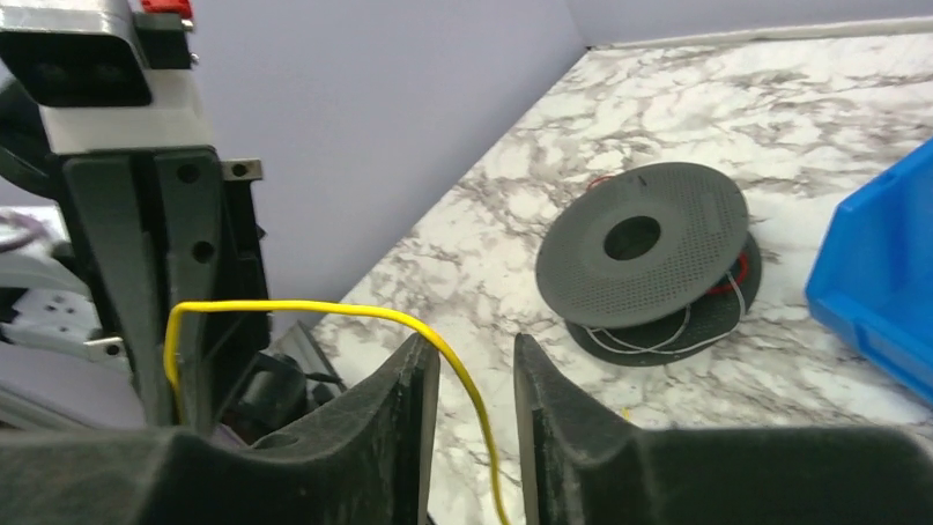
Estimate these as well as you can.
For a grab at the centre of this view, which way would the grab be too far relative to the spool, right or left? left
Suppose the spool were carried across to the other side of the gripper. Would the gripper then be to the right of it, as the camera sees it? yes
